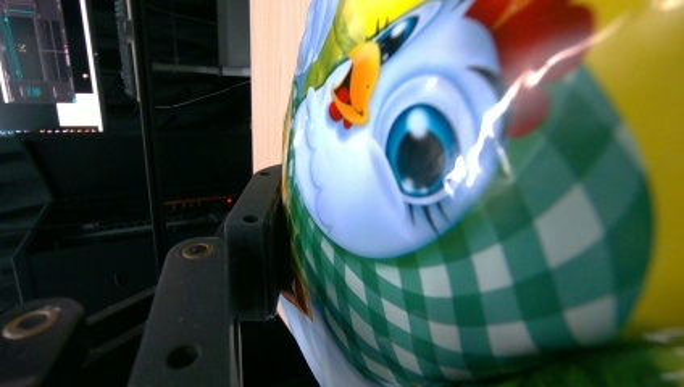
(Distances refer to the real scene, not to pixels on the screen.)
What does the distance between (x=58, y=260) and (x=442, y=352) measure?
179.2cm

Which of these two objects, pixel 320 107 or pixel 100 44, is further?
pixel 100 44

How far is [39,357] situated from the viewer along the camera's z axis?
6.0cm

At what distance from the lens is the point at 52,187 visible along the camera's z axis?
166.0cm

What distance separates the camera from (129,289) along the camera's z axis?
1.54 metres

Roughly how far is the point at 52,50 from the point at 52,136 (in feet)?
1.09

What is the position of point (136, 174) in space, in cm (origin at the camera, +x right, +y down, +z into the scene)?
(-103.3, -9.4, 175.0)

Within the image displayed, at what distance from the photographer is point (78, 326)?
0.227ft

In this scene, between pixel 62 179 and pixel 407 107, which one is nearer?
pixel 407 107

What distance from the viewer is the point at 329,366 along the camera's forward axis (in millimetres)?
91

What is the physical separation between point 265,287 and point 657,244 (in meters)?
0.08

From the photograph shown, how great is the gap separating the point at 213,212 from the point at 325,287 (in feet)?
6.91

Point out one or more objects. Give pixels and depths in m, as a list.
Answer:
- bag (486, 200): 0.051 m

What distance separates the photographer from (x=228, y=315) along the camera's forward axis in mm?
67

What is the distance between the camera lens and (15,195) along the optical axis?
176.4 cm

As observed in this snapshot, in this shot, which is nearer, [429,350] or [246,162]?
[429,350]

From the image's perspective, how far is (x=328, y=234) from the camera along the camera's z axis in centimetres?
7.8

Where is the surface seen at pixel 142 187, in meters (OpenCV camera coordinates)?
(-1.058, -0.031, 1.851)
